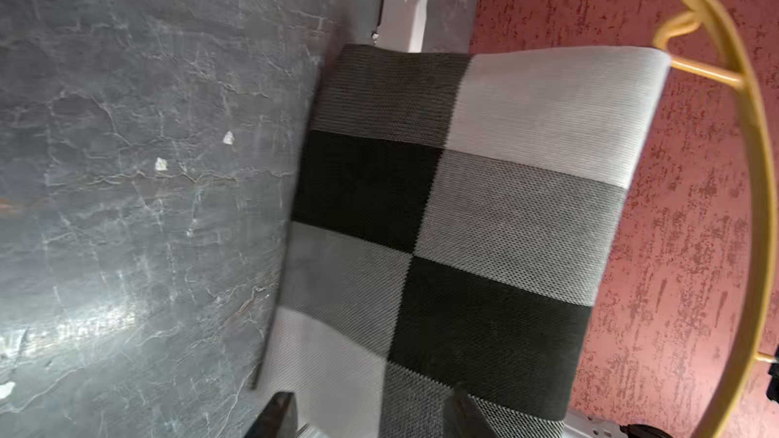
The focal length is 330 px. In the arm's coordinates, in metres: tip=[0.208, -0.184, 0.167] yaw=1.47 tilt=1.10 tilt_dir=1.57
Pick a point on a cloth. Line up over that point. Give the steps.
Cloth: at (468, 161)
Spot straight below the gripper: (88, 272)
Offset right in the image ≈ 0.169 m
Offset up in the image ≈ 0.032 m
Image right, in the arm's axes = (cos(yaw), sin(yaw)) = (cos(1.47), sin(1.47)) = (0.101, 0.995)
Image up, in the arm's axes = (-sin(yaw), cos(yaw)) = (-0.995, 0.101)
Move = offset right × image right + offset up × image up = 0.169 × (0.101, 0.995) + 0.032 × (-0.995, 0.101) = (-0.015, 0.171) m
New position = tip + move = (0.208, -0.184) + (-0.015, 0.171) = (0.193, -0.013) m
Length of the move = √((-0.015)² + 0.171²) = 0.172 m
Lined up already (within 0.02 m)? 0.172 ≥ 0.02, so no
